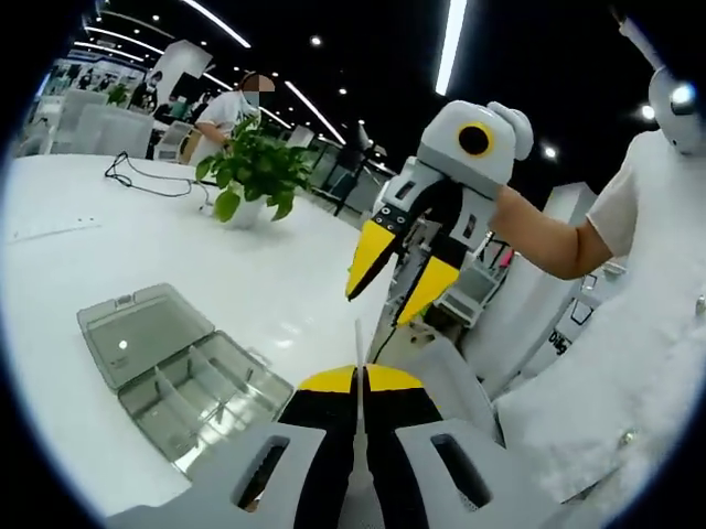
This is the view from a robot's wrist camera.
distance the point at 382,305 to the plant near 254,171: 542 mm
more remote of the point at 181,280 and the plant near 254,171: The plant near 254,171
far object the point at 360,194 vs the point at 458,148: The point at 360,194
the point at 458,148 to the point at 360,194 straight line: 5280 mm
